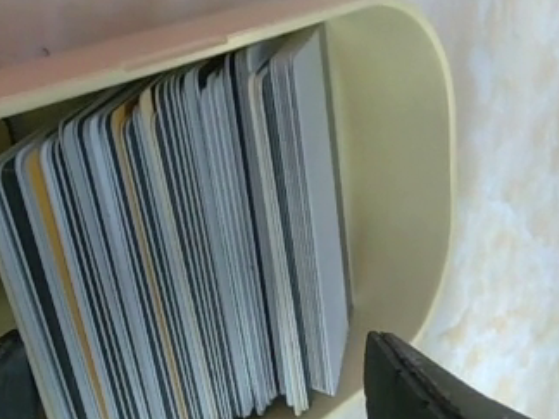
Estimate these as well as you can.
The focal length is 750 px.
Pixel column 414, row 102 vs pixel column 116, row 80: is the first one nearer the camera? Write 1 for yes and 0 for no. 0
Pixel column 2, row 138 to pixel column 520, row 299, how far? 29.3 centimetres.
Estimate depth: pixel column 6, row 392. 11.8 centimetres.
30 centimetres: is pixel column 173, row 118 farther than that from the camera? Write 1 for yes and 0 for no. 0
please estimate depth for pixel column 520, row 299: 37.6 centimetres.
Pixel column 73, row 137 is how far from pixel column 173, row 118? 2.3 centimetres.
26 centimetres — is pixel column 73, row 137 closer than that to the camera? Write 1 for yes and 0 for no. 1
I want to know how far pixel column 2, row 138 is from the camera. 14.5 centimetres.
